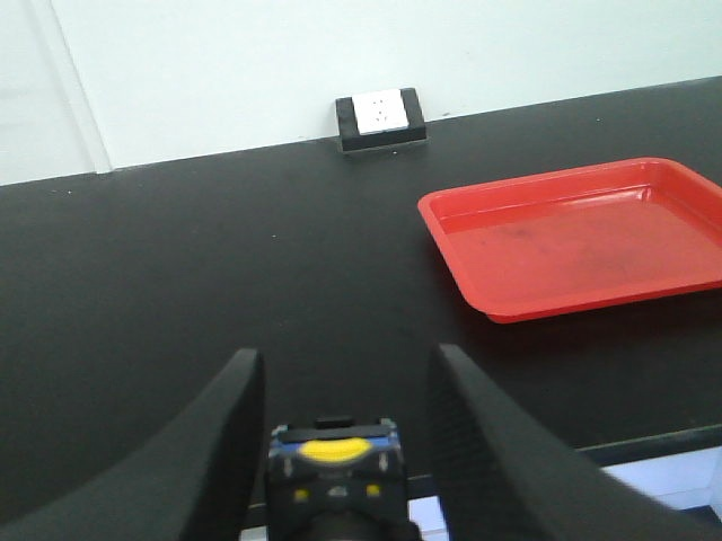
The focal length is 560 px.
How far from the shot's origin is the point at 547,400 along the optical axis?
0.441 m

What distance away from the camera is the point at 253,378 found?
0.099 metres

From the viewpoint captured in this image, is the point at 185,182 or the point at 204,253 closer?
the point at 204,253

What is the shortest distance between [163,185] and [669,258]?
0.740 metres

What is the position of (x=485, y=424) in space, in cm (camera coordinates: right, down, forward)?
(2.1, 2.7, 8.5)

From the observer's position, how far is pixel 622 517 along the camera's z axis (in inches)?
2.43

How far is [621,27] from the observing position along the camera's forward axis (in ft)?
3.256

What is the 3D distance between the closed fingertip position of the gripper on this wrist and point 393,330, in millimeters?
421

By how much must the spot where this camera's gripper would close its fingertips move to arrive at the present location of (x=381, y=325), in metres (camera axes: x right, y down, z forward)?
(0.031, 0.048, 0.425)

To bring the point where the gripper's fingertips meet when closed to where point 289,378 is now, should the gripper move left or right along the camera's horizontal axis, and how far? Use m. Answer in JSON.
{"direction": "left", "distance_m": 0.054}

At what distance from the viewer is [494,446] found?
0.079 m

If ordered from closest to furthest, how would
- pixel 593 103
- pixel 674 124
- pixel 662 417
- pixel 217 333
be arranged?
pixel 662 417 < pixel 217 333 < pixel 674 124 < pixel 593 103

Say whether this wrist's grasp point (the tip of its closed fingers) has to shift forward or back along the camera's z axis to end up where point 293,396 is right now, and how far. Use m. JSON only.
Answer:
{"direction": "forward", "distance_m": 0.359}

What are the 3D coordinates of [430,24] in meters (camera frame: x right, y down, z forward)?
(0.137, -0.378, 0.955)

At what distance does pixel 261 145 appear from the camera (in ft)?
3.391

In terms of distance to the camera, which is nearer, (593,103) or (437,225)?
(437,225)

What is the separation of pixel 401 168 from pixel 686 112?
1.581 ft

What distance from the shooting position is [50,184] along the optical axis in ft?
3.289

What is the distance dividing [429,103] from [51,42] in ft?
2.117

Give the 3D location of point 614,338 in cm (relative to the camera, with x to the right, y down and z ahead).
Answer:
(23.1, 8.1, 49.1)

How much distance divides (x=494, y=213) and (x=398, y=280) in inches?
7.07

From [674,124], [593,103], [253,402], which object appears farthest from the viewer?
[593,103]

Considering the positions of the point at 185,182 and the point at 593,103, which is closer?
the point at 185,182

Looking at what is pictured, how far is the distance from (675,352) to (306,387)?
0.312 metres

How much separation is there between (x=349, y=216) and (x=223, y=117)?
0.389 meters

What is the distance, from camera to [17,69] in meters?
0.928

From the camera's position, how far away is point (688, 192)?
658 mm
